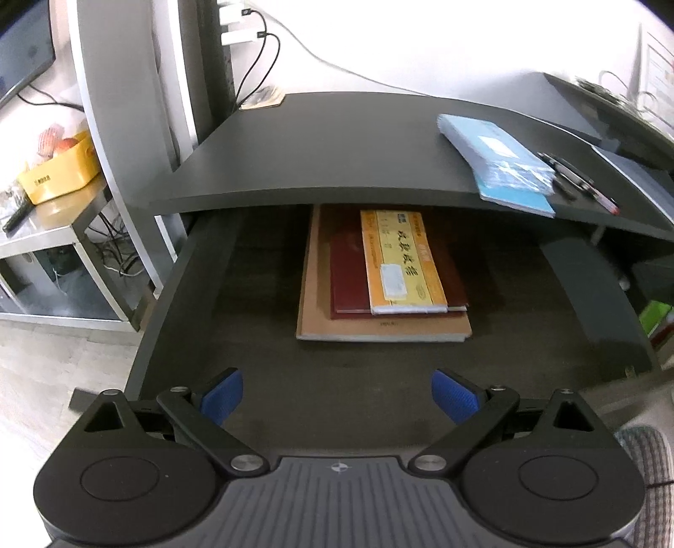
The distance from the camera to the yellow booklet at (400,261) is 14.8 in.
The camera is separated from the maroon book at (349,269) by 14.7 in.
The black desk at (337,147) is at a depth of 14.0 in.
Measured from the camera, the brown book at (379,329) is 13.0 in away.
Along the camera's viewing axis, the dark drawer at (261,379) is 12.0 in out.
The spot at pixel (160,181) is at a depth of 21.4 in.
